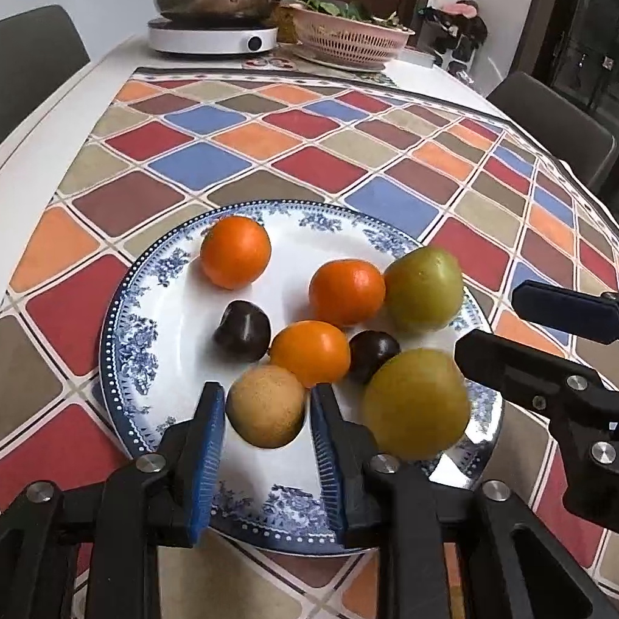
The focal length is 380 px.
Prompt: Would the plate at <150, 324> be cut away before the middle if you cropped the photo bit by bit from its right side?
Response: No.

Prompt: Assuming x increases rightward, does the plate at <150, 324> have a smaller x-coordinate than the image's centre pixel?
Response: Yes.

